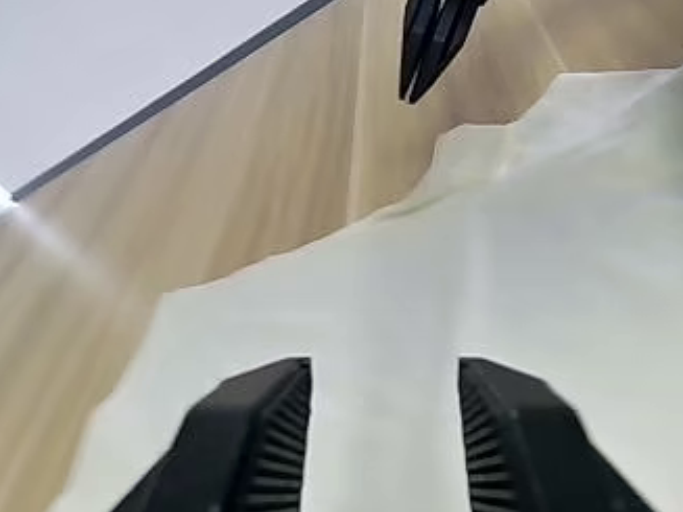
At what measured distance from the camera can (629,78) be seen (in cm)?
34.1

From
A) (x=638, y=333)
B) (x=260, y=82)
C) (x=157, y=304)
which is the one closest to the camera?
(x=638, y=333)

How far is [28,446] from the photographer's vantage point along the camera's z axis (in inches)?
15.91

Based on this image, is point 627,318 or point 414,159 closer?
point 627,318

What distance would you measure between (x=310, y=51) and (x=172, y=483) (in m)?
0.664

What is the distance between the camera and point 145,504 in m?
0.062

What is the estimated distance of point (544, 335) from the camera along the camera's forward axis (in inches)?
9.82

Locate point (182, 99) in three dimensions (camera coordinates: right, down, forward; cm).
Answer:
(-19.7, -19.3, 81.6)

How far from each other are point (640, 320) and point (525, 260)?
66mm

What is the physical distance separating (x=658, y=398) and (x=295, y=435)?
168 mm

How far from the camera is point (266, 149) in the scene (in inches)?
21.91

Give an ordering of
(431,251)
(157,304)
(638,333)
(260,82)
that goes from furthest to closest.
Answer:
1. (260,82)
2. (157,304)
3. (431,251)
4. (638,333)

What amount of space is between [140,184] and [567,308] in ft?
1.706

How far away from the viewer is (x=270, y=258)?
16.32 inches

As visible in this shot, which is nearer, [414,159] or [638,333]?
[638,333]

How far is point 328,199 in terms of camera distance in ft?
1.425

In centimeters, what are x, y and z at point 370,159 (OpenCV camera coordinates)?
(2.1, -6.6, 44.3)

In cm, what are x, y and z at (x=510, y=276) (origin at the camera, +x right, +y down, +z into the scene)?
(7.7, 1.0, 28.4)

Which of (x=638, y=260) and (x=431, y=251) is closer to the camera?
(x=638, y=260)

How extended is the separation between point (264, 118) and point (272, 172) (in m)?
0.119

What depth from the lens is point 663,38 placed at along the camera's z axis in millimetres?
359

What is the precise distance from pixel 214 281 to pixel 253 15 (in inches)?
19.10

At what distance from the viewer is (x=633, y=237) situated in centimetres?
26.1
